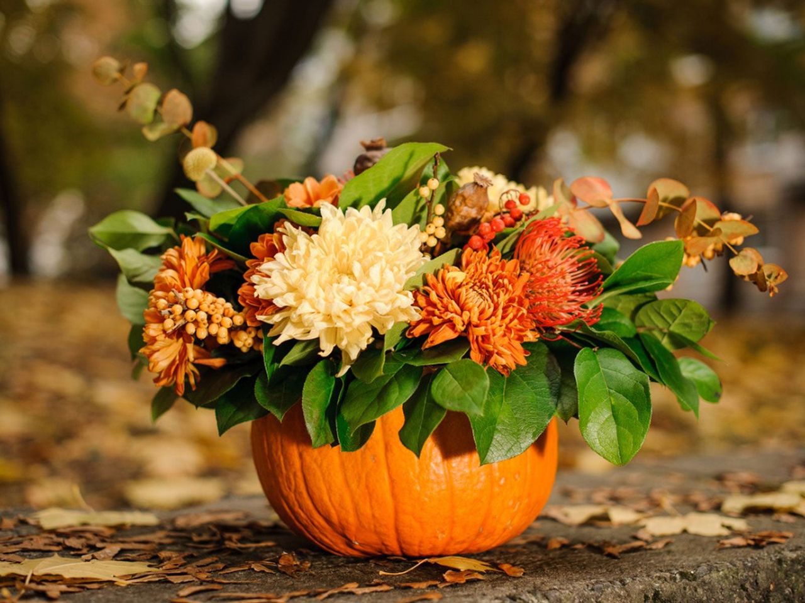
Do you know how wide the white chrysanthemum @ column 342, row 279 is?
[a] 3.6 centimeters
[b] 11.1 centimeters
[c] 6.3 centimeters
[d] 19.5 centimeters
b
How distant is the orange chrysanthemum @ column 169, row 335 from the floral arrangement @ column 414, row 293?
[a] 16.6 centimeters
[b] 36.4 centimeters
a
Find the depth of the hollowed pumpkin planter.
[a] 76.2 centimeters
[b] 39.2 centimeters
a
